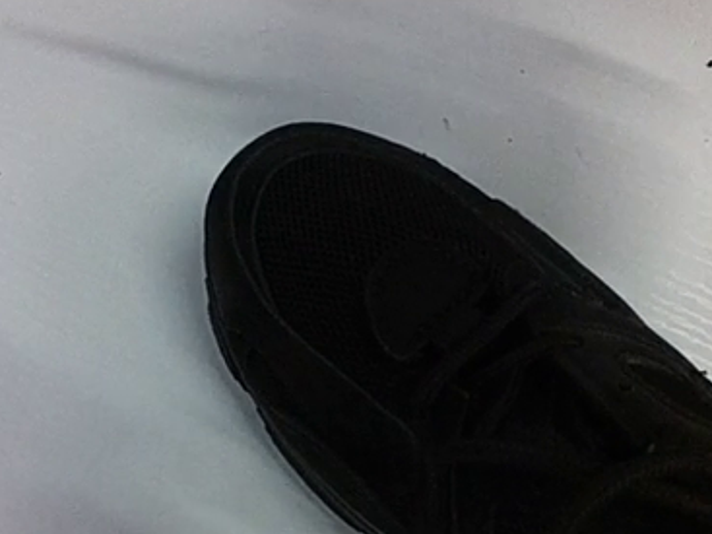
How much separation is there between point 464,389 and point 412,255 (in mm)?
36

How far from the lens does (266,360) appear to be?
0.531 ft

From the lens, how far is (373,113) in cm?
24.5

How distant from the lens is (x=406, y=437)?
14.9 cm

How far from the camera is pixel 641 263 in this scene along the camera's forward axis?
0.723 feet

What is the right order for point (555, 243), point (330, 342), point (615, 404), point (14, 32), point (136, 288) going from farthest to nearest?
1. point (14, 32)
2. point (136, 288)
3. point (555, 243)
4. point (330, 342)
5. point (615, 404)

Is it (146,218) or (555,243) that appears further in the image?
(146,218)

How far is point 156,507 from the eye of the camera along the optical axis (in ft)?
0.656

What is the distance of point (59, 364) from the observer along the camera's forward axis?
8.59 inches

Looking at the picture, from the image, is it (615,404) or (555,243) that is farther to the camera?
(555,243)

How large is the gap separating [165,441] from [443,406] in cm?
10.6

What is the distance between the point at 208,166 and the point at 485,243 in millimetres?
123

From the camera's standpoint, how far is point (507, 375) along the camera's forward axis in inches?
5.69

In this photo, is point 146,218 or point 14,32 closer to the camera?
point 146,218

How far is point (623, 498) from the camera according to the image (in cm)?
12.7

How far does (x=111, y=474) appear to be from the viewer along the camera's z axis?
204 millimetres

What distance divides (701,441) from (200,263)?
6.69 inches

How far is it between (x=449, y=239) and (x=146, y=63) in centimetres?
16.8

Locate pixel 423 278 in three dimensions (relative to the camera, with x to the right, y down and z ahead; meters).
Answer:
(0.016, 0.003, 0.159)

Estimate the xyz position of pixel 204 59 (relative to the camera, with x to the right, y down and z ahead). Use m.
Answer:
(-0.062, -0.086, 0.259)

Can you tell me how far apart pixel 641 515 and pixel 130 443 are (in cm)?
16.0

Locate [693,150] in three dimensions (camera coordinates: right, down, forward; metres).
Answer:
(0.132, -0.048, 0.236)

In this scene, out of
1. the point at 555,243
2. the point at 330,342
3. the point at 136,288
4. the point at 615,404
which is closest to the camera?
the point at 615,404
